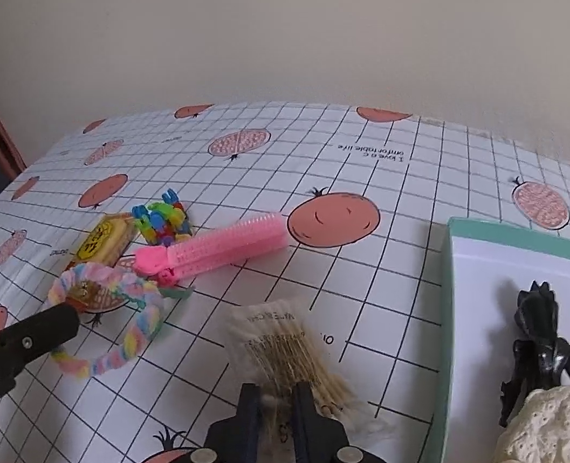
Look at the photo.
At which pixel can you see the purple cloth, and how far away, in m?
There isn't a purple cloth in this view.
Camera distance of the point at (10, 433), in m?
0.152 m.
